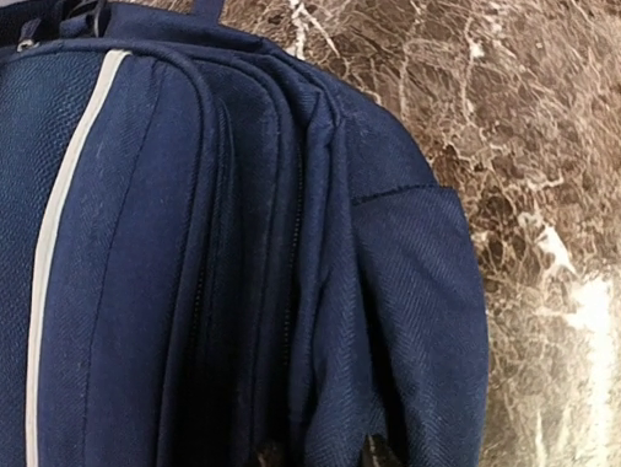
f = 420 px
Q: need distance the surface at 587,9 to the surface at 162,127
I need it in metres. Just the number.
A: 0.203
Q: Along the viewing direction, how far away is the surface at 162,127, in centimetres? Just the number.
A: 12.2
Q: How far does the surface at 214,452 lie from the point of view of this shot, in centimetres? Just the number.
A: 10.5
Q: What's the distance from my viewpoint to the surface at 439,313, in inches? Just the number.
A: 3.9
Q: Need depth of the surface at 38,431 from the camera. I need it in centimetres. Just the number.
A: 10.2
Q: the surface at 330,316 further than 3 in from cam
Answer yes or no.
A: yes
